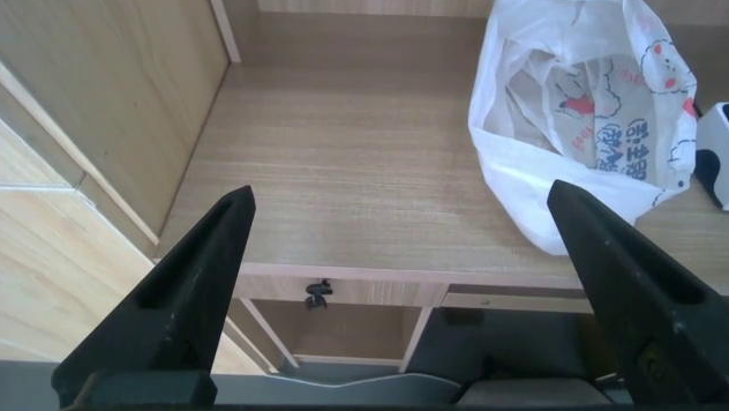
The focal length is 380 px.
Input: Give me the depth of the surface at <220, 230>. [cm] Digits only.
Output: 10.5
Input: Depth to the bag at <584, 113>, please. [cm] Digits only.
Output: 51.3
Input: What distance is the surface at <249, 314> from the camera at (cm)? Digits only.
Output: 69.4
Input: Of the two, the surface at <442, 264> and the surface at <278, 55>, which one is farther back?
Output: surface at <278, 55>
